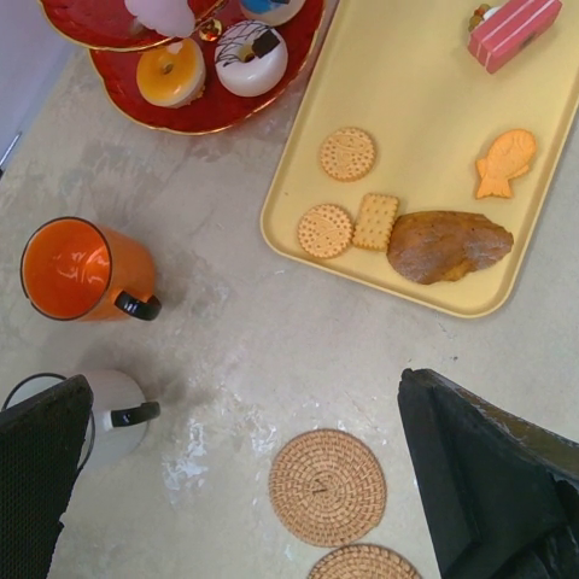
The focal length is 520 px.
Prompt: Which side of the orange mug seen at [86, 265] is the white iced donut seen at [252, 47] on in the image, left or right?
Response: Right.

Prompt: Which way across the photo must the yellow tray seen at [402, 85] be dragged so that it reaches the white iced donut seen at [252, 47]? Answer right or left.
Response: Left.

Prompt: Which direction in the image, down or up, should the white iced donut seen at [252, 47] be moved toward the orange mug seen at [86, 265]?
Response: Down.

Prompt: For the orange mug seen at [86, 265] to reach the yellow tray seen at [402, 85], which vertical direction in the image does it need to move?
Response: Up.

